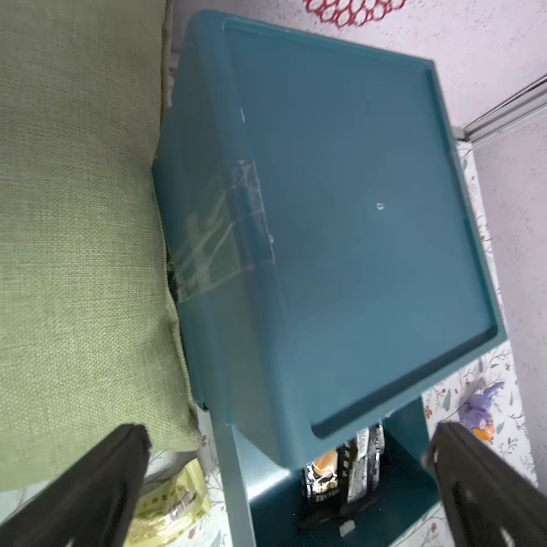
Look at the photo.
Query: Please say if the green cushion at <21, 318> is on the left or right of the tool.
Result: left
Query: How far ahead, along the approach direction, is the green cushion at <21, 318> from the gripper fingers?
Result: ~8.1 cm
